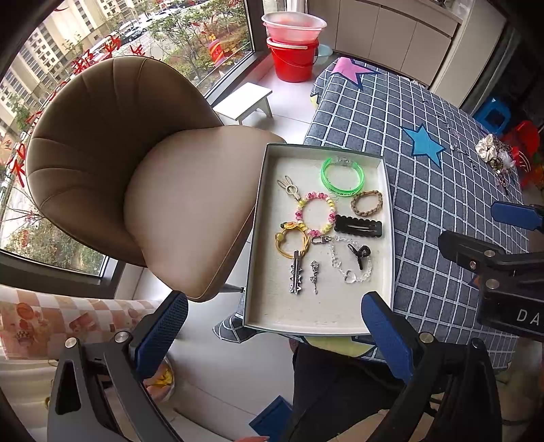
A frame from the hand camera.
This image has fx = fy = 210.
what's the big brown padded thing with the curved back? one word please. chair
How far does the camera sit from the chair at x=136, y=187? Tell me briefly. Maybe 0.527 m.
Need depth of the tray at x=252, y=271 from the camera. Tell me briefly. Depth: 0.302 m.
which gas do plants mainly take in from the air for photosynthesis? carbon dioxide
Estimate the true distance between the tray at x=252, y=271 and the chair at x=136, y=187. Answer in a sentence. They're about 0.490 m apart.
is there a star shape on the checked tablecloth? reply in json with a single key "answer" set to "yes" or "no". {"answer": "yes"}
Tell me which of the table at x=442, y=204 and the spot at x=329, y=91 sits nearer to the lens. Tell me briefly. Should be the table at x=442, y=204.
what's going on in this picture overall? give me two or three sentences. a white tray holding bracelets and other small accessories sits at the edge of a table with a dark checked cloth, next to a brown padded chair. there's a big window on the left and some buckets near the top. black gripper parts show along the bottom and right edges.
